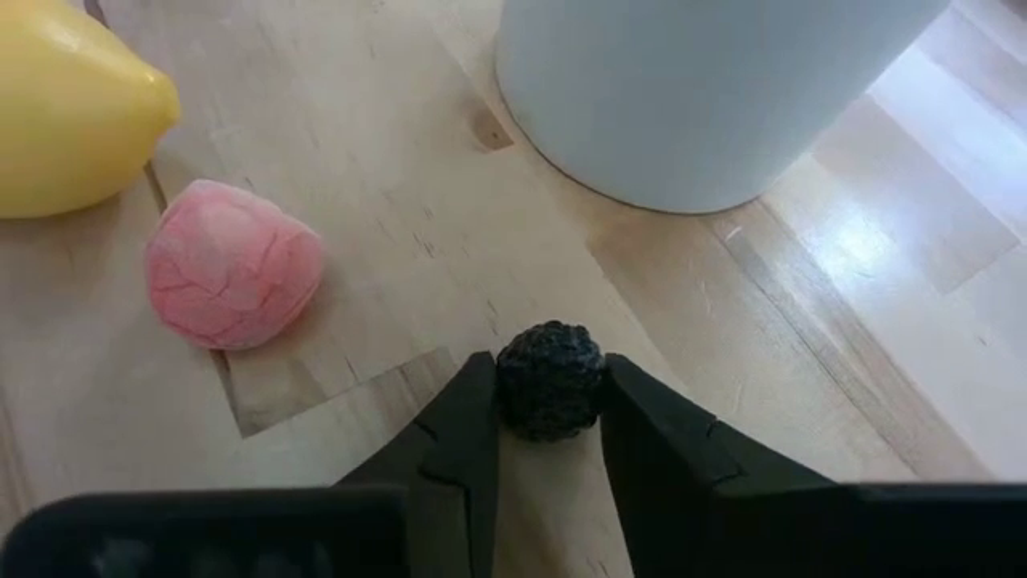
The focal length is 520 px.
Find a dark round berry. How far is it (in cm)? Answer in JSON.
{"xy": [551, 381], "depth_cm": 9.5}
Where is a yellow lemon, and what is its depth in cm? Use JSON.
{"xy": [73, 105], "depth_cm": 9.4}
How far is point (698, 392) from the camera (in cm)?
12.0
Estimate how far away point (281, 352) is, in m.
0.109
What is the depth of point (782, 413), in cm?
12.1
